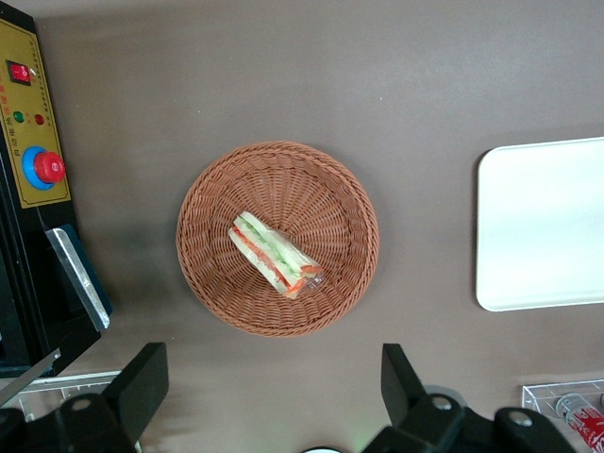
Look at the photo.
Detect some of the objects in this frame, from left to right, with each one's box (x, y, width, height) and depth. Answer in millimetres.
brown wicker basket: [176, 142, 202, 195], 552 mm
wrapped sandwich: [228, 211, 95, 88], 472 mm
white rectangular tray: [476, 138, 128, 173], 577 mm
white wire rack: [522, 379, 82, 74], 643 mm
red soda can: [556, 394, 48, 59], 616 mm

